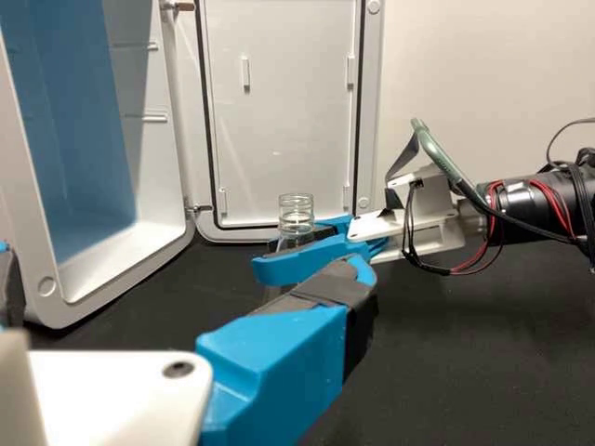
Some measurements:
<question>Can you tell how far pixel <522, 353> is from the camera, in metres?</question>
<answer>about 0.390 m</answer>
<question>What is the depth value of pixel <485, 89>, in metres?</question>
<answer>about 0.640 m</answer>
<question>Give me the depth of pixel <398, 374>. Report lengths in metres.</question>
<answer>about 0.364 m</answer>
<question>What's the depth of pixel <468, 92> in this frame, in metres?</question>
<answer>about 0.648 m</answer>
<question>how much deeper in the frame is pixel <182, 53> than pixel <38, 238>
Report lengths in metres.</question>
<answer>about 0.143 m</answer>
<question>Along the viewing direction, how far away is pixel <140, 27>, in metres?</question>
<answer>about 0.519 m</answer>
